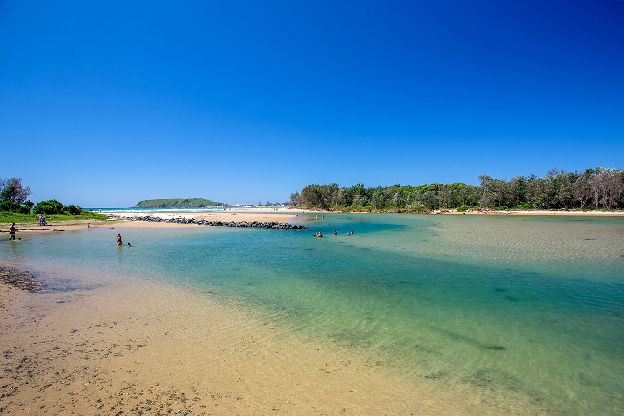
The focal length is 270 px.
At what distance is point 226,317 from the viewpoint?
25.5 ft

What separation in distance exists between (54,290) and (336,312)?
10.7 metres

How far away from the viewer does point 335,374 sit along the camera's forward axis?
511cm

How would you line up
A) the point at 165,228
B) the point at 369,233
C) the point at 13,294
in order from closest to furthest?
the point at 13,294 < the point at 369,233 < the point at 165,228

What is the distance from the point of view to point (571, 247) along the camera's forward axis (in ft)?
66.5

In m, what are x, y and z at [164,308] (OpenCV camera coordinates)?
(-4.66, 3.17, 8.41)

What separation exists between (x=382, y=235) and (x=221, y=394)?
2742 cm

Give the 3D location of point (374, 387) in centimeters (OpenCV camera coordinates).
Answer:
(111, 320, 474)

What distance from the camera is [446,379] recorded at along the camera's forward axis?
5.02 meters

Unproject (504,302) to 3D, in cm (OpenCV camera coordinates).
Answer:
(662, 325, 917)

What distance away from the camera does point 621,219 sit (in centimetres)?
4938

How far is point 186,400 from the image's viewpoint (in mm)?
4270

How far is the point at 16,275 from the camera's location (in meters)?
12.2

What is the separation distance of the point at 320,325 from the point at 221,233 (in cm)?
2771

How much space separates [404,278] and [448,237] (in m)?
18.3

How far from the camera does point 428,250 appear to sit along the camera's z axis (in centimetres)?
1952

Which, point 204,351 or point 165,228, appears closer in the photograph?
point 204,351

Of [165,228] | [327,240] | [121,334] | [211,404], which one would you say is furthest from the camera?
[165,228]

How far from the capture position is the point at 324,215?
78750 millimetres

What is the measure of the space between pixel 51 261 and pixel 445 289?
68.2 feet

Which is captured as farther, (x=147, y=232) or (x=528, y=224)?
(x=528, y=224)

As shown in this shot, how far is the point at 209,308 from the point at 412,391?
6.32m

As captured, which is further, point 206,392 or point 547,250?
point 547,250
